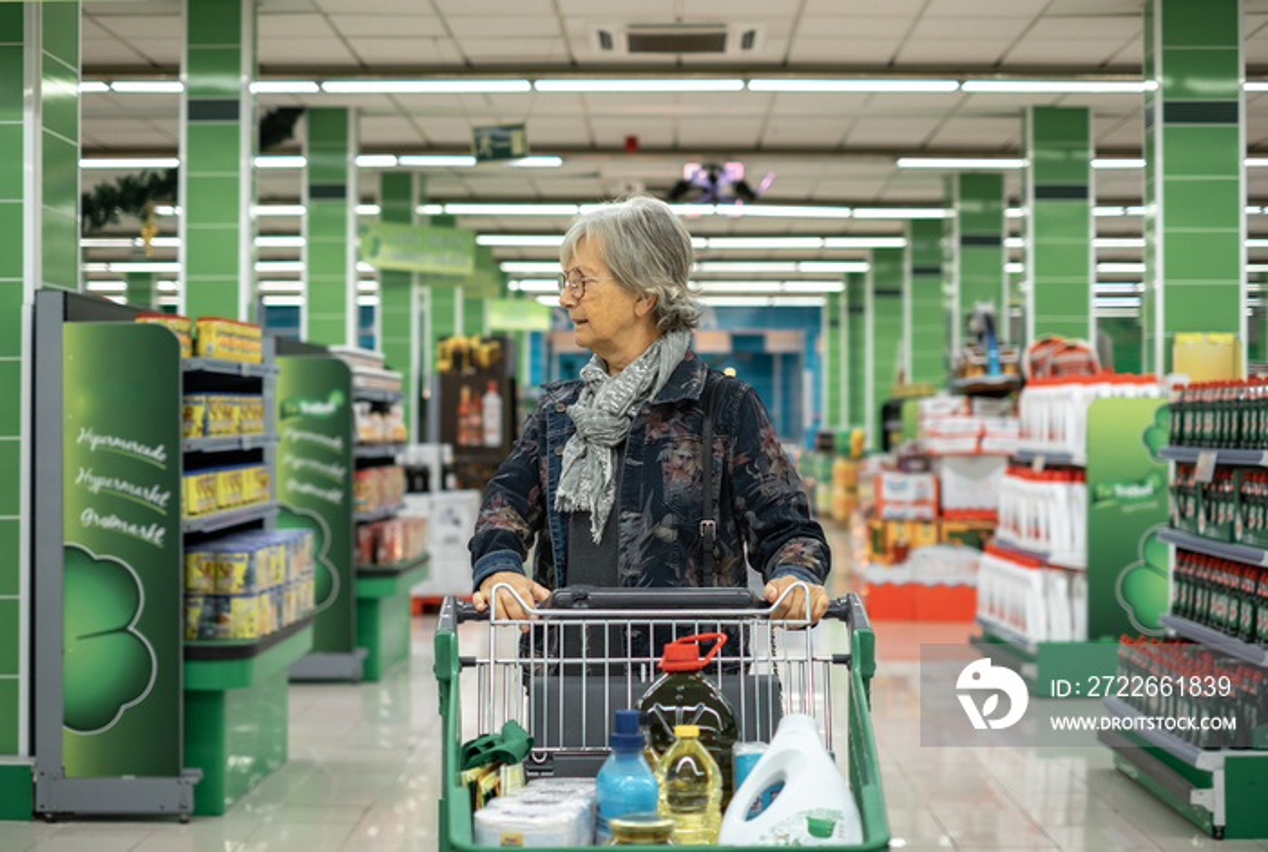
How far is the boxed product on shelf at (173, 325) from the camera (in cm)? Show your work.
Opposite edges: (138, 313), (192, 355)
True span: about 26.1 cm
Span in the image = sqrt((192 - 138)^2 + (355 - 313)^2) = 68 px
Focal length: about 1460 px
Depth = focal length * true span / span in the image = 1460 * 26.1 / 68 = 560.4 cm
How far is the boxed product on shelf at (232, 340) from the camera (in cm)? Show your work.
Opposite edges: (195, 335), (262, 343)
True span: about 26.8 cm
Span in the image = sqrt((262 - 195)^2 + (343 - 335)^2) = 67 px
Depth = focal length * true span / span in the image = 1460 * 26.8 / 67 = 584.0 cm
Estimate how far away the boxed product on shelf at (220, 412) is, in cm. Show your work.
Opposite edges: (222, 393), (222, 436)
True span: about 16.8 cm
Span in the image = 436 - 393 = 43 px
Depth = focal length * true span / span in the image = 1460 * 16.8 / 43 = 570.4 cm
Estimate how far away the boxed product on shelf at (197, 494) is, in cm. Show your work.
Opposite edges: (199, 472), (199, 515)
True span: about 16.7 cm
Span in the image = 515 - 472 = 43 px
Depth = focal length * true span / span in the image = 1460 * 16.7 / 43 = 567.0 cm
